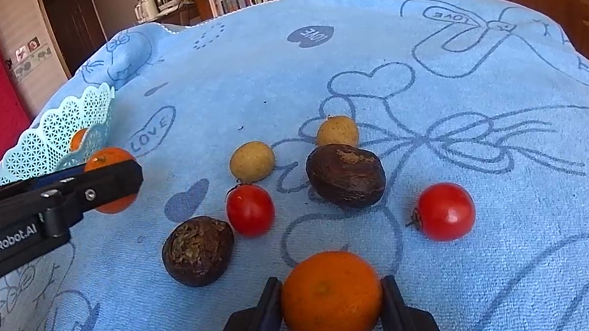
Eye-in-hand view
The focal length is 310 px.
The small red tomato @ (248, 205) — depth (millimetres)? around 149 mm
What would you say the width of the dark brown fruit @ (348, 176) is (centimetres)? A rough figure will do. around 4 cm
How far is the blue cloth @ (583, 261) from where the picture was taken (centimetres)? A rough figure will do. around 11 cm
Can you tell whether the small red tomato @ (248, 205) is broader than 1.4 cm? yes
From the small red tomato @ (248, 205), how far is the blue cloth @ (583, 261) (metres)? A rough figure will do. around 0.17 m
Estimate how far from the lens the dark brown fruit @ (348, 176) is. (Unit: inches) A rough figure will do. around 6 in
